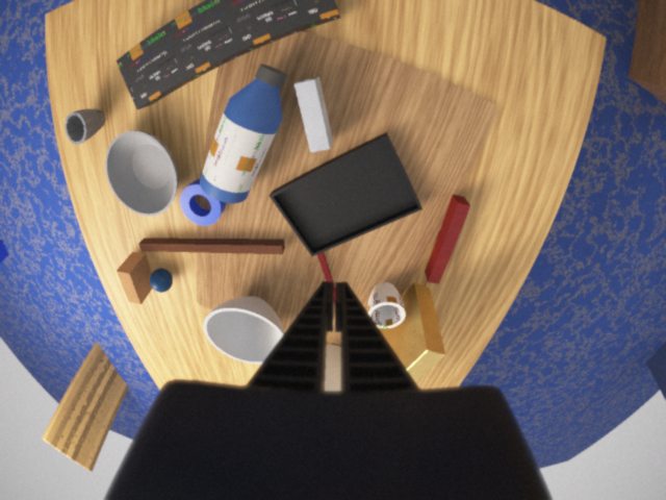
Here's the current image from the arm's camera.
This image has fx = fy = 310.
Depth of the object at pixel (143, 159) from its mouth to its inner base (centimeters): 3.0 centimeters
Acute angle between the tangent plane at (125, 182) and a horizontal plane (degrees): 48 deg
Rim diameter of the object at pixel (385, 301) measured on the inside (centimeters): 4.3 centimeters
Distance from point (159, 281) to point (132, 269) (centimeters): 4.9 centimeters
